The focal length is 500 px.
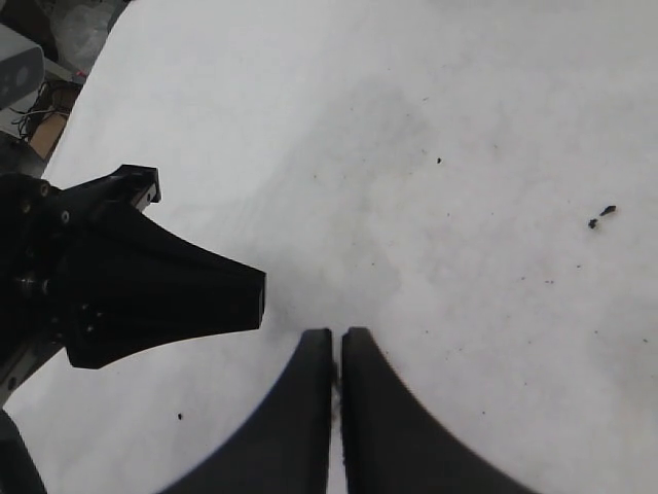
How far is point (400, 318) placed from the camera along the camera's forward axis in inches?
8.80

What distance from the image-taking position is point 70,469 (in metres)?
0.339

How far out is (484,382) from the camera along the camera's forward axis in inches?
7.53

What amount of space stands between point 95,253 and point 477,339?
0.462 ft

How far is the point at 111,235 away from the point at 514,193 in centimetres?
15.4

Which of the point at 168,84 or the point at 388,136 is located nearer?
the point at 388,136

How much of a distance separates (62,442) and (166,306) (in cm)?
26.5

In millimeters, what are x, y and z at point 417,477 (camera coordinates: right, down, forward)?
(11, 32, 66)

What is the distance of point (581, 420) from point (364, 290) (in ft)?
0.343

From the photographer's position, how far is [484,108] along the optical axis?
0.773 ft

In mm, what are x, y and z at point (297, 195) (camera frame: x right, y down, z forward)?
(-21, -17, 295)

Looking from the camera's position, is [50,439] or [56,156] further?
[56,156]

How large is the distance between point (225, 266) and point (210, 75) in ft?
0.920

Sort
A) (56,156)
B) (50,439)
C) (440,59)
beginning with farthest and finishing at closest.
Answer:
(56,156)
(50,439)
(440,59)

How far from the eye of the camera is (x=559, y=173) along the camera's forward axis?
0.664 feet

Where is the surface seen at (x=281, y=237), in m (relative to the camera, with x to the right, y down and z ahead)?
(-0.030, 0.007, 0.291)

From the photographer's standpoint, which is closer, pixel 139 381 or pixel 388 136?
pixel 388 136

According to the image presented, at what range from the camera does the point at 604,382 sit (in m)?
0.168

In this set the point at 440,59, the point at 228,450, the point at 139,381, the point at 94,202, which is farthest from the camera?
the point at 139,381

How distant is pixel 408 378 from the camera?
0.211 metres

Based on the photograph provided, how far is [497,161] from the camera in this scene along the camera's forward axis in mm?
221

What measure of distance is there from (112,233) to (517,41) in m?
0.195

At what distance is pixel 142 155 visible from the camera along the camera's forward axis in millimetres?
442
